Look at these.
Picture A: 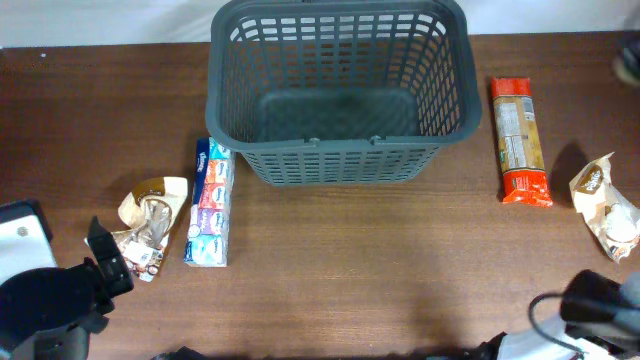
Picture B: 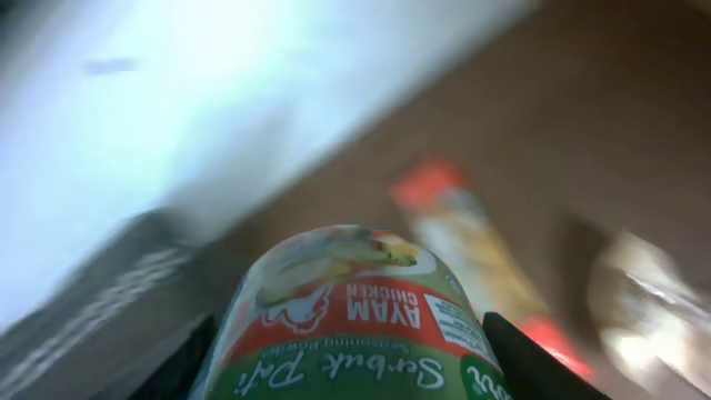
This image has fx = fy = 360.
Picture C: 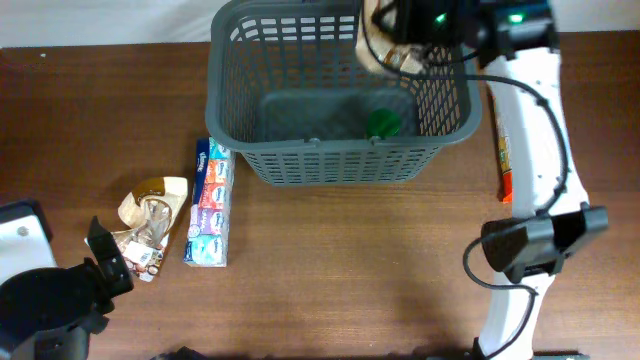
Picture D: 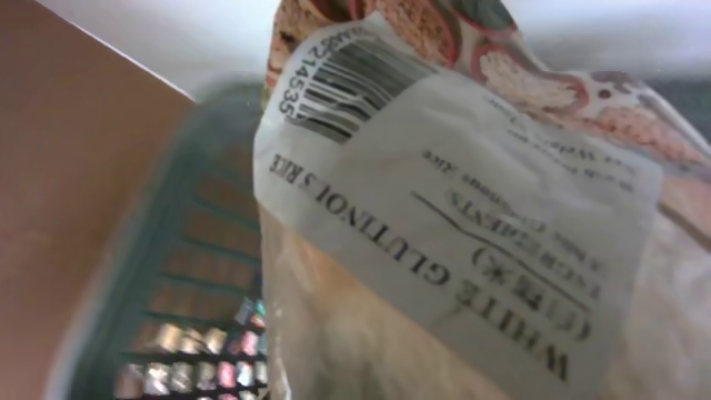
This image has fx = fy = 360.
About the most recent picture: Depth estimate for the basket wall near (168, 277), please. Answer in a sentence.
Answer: The depth is 0.31 m.
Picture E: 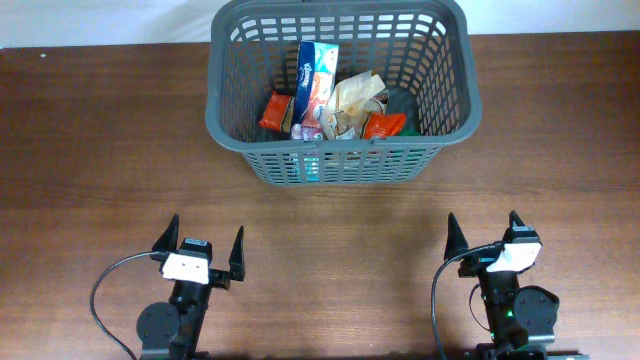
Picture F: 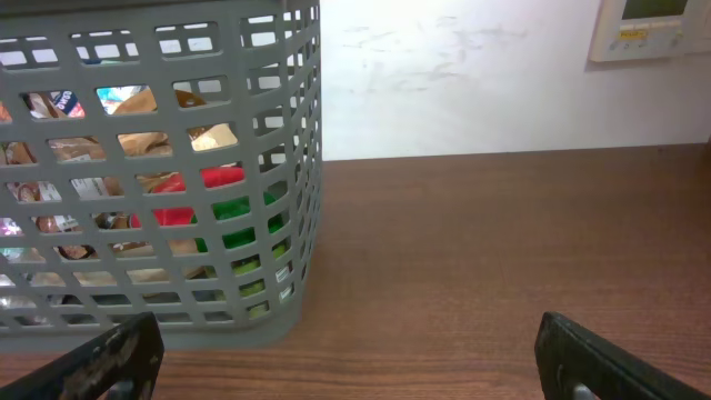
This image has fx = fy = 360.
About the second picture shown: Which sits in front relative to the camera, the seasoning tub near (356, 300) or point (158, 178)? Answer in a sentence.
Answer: The seasoning tub near (356, 300) sits closer.
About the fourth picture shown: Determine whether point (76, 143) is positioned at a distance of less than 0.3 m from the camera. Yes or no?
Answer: No
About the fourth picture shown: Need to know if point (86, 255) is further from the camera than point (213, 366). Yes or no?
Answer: Yes
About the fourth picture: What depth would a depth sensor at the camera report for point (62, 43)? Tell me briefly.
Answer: 0.71 m from the camera.
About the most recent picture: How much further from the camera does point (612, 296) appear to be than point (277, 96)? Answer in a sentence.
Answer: The gap is 0.12 m.
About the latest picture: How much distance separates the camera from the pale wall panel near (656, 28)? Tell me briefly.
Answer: About 0.50 m from the camera.
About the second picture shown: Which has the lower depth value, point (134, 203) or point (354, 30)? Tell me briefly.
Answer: Point (354, 30), I think.
